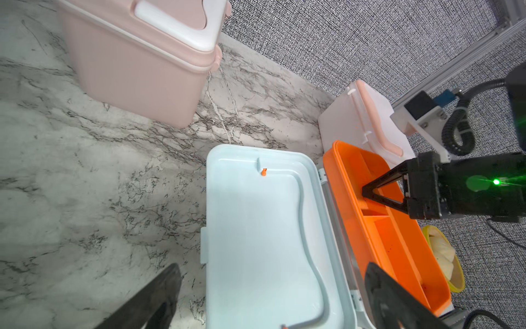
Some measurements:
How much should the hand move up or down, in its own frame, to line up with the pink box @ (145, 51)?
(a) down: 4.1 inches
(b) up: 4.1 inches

(b) up: 4.1 inches

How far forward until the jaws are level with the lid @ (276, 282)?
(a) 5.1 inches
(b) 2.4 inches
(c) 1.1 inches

(b) 2.4 inches

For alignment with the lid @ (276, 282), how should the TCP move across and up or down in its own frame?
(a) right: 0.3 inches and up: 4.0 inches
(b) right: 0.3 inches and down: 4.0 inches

(b) right: 0.3 inches and down: 4.0 inches

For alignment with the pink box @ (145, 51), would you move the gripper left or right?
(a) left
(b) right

(a) left

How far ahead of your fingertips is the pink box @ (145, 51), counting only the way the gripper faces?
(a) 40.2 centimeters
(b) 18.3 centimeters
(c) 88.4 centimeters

(b) 18.3 centimeters

